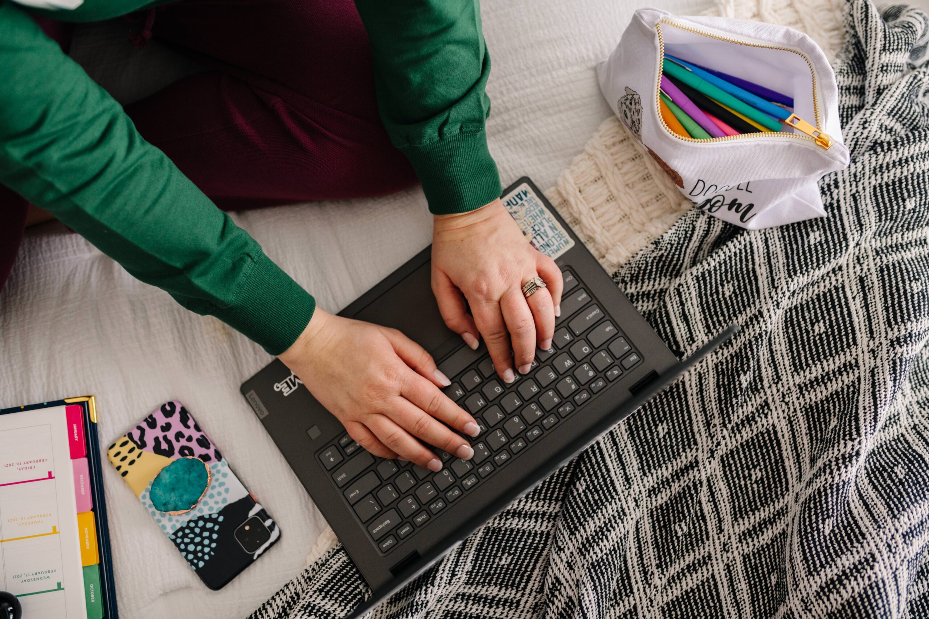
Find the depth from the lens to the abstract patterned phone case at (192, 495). roughly 563 mm
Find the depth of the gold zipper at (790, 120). roughly 496 mm
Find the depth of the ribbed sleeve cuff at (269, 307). roughly 508 mm
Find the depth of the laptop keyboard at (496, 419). roughly 531 mm
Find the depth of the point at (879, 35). roughly 566 mm
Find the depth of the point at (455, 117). roughly 507 mm
